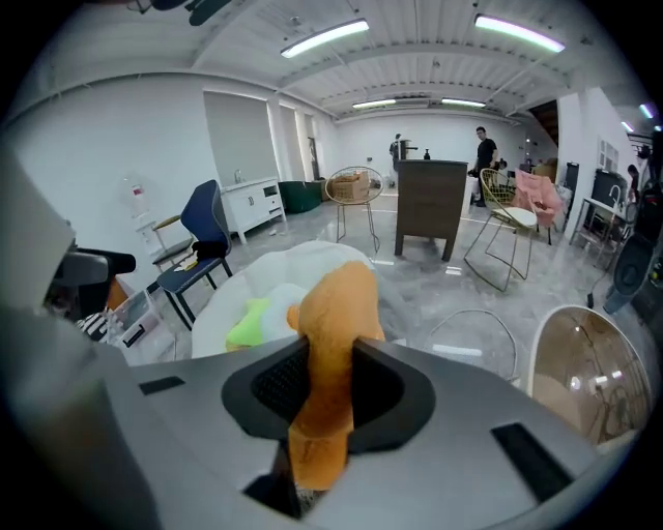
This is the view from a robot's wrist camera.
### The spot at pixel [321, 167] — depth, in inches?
168.1in

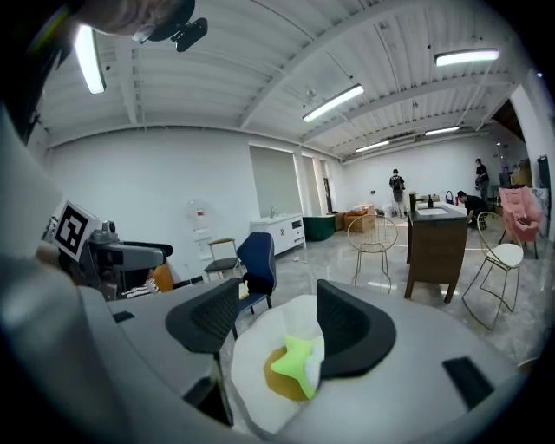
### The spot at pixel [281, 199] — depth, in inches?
124.0in

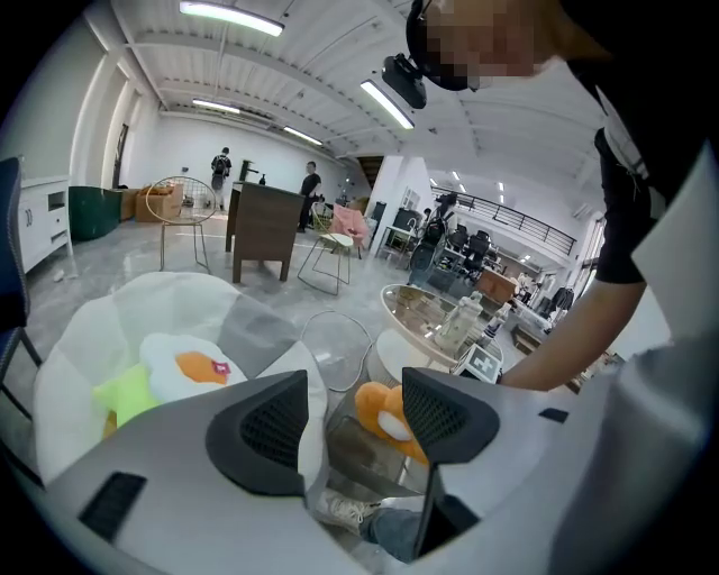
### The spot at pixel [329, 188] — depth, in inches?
202.7in

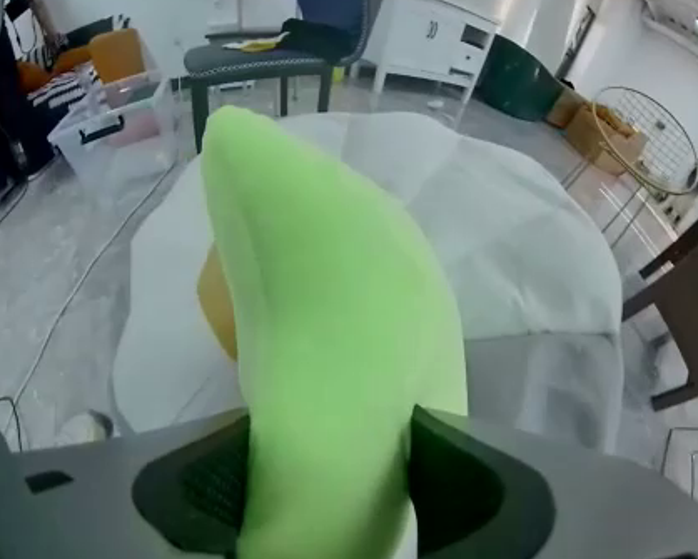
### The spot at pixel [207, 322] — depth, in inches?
12.8in

